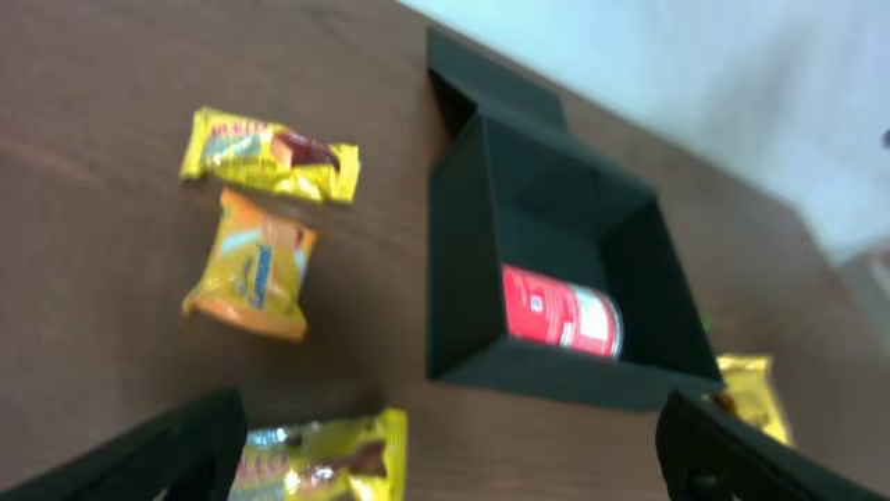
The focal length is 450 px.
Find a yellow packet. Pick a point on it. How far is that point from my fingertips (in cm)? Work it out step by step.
Where the fingertips would meet: pixel (443, 411), depth ~ 9.5 cm
Yellow packet: pixel (245, 150), depth ~ 27.1 cm
Forward = object depth - fingertip depth = 27.1 - 9.5 = 17.6 cm
Right of the fingertips ~ -12.1 cm
Down from the fingertips ~ -9.4 cm
Total distance = sqrt(forward**2 + right**2 + down**2) = sqrt(17.6**2 + (-12.1)**2 + (-9.4)**2) = 23.3 cm
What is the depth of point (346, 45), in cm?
42.4
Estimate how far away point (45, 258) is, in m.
0.22
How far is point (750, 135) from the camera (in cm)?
75.0
